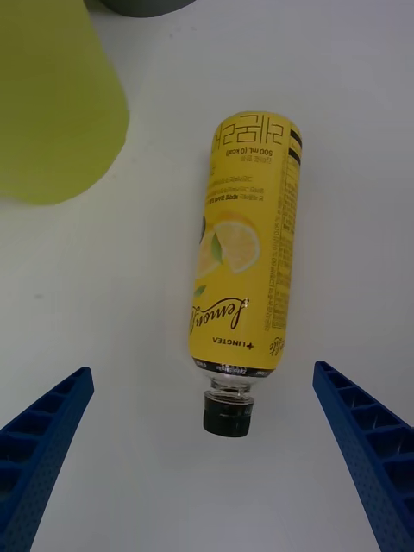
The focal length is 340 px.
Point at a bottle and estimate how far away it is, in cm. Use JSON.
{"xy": [239, 313], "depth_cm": 19.7}
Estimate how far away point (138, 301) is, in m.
0.277
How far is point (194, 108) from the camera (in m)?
0.298
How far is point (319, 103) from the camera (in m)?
0.277
